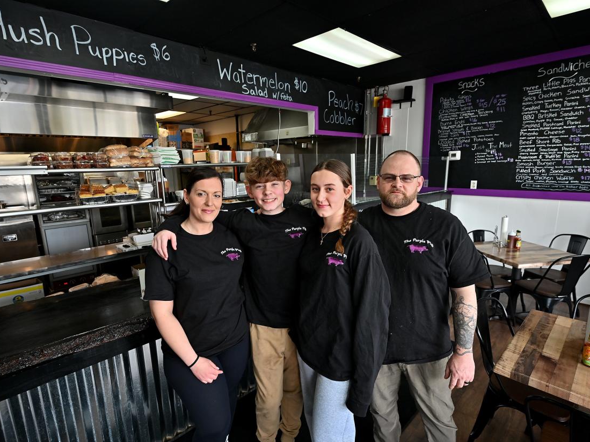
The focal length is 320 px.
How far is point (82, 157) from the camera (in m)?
2.818
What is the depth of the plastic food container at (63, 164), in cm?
273.8
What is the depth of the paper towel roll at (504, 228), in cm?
364.8
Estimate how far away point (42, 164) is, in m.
2.682
